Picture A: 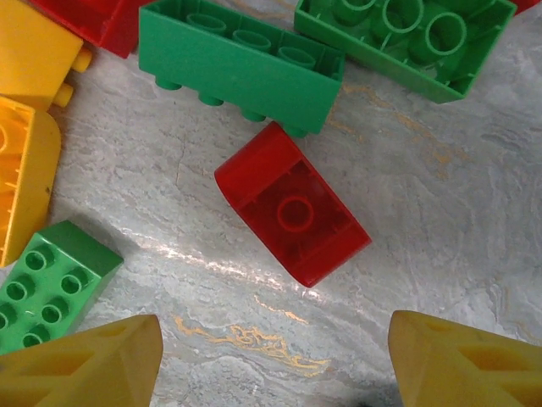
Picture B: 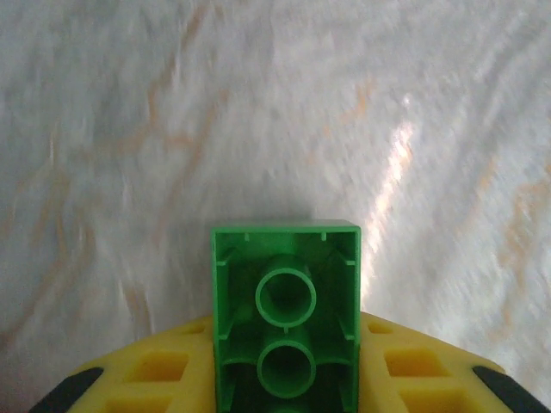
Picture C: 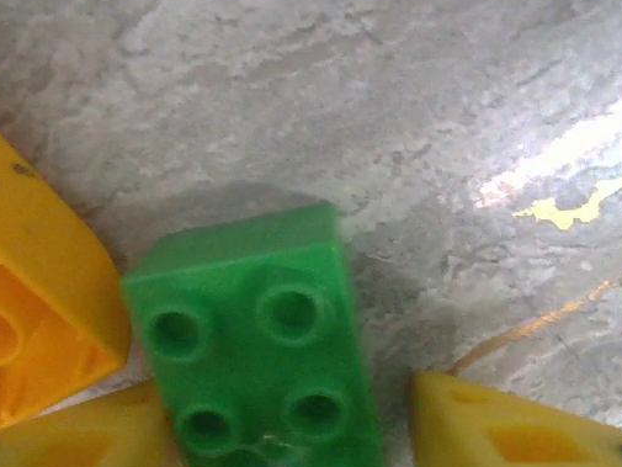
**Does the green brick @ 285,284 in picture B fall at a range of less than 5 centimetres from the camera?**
no

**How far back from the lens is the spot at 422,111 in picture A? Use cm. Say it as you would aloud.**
thirteen centimetres

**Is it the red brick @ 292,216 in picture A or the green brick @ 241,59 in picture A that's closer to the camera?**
the green brick

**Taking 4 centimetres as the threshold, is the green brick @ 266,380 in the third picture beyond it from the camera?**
yes

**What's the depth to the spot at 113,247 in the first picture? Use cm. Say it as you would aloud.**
fifteen centimetres

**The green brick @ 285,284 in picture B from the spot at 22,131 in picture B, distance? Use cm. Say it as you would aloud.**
eight centimetres

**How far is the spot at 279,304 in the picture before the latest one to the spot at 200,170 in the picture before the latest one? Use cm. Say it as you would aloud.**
four centimetres

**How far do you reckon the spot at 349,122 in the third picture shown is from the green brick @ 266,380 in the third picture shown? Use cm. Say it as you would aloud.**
four centimetres

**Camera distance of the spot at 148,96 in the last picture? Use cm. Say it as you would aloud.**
eight centimetres

